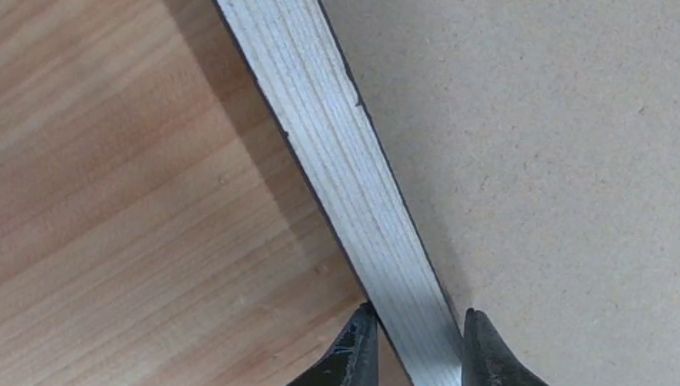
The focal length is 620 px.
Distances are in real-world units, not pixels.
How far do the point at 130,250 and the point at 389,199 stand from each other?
5.6 cm

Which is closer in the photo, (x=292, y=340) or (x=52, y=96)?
(x=52, y=96)

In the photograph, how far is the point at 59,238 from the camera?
0.436 feet

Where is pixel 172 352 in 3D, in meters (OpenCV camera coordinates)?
(-0.039, 0.037, 0.147)

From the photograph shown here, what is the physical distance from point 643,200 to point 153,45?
0.408ft

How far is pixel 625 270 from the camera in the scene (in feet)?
0.538

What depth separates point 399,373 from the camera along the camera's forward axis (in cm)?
16.6

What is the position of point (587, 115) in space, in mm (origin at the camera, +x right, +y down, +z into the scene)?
(60, -19, 146)

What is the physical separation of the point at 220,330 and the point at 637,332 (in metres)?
0.120

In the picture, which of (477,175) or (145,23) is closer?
(145,23)

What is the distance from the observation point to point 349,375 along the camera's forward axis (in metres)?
0.099

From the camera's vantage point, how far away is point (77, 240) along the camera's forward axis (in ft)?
0.439

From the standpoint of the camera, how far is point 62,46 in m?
0.122

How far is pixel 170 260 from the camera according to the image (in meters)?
0.140

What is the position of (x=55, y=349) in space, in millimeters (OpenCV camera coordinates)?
(-61, 34, 140)

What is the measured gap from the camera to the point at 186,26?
125mm

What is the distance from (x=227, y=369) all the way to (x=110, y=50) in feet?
0.250

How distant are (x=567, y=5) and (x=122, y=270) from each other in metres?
0.113

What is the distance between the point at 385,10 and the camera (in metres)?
0.130

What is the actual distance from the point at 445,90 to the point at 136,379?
0.097m
